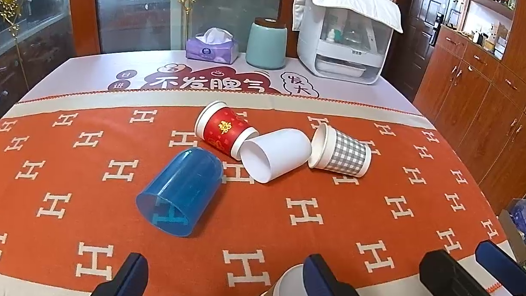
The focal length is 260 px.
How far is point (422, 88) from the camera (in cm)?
181.8
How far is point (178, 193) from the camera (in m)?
0.279
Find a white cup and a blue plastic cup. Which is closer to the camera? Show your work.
White cup: pixel (276, 160), depth ≈ 34.6 cm
Blue plastic cup: pixel (180, 194), depth ≈ 27.9 cm
Compare the depths: 27.9 < 34.6
Closer to the camera: blue plastic cup
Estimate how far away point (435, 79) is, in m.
1.641
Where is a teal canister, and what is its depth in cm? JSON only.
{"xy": [267, 43], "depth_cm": 63.8}
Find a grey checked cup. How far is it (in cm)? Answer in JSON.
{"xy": [341, 153], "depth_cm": 36.2}
